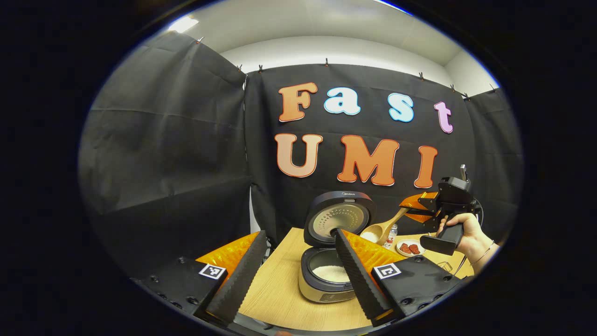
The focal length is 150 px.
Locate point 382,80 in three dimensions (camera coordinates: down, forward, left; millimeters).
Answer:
(-662, 691, -540)

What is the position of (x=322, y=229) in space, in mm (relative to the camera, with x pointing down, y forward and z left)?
(205, 412, -68)

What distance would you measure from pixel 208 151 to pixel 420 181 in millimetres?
1216

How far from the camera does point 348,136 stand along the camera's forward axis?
2.544 ft

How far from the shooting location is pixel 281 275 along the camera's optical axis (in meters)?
0.446

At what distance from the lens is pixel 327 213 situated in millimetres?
383

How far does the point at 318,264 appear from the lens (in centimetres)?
41.8

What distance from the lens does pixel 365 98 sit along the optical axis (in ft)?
2.417

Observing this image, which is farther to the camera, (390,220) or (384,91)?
(384,91)

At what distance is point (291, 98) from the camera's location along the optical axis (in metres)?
0.840

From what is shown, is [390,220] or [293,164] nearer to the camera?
[390,220]

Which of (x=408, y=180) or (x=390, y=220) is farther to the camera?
(x=408, y=180)

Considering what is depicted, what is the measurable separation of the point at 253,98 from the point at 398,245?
4.503 ft

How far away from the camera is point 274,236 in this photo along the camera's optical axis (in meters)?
1.062

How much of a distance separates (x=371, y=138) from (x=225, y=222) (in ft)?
3.269

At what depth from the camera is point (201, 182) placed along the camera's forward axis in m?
0.592

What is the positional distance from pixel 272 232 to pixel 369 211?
2.934 ft
